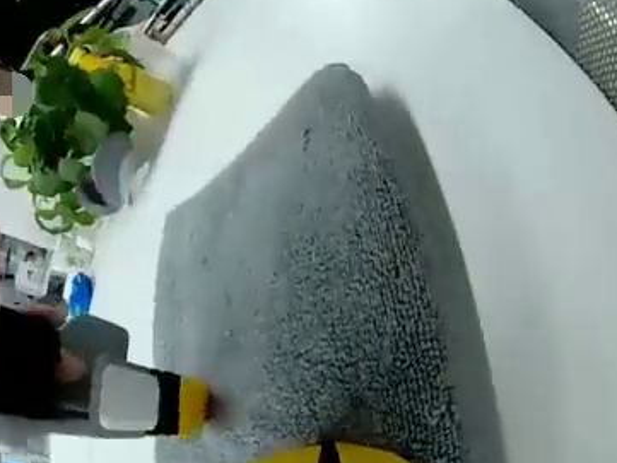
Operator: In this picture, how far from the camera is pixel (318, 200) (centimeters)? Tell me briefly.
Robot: The camera is separated from pixel (318, 200) by 14.7 centimeters.
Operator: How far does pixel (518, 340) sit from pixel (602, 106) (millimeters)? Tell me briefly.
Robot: As the crow flies, pixel (602, 106) to pixel (518, 340) is 91 millimeters.
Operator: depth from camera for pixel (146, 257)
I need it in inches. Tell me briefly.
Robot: Pixel (146, 257) lies at roughly 13.9 inches from the camera.
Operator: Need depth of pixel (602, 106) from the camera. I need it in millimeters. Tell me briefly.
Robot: In this image, the depth of pixel (602, 106) is roughly 93 millimeters.
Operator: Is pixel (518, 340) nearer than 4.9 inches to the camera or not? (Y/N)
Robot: Y
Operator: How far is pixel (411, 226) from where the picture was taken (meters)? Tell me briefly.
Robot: Relative to the camera, pixel (411, 226) sits at a depth of 0.118 meters.
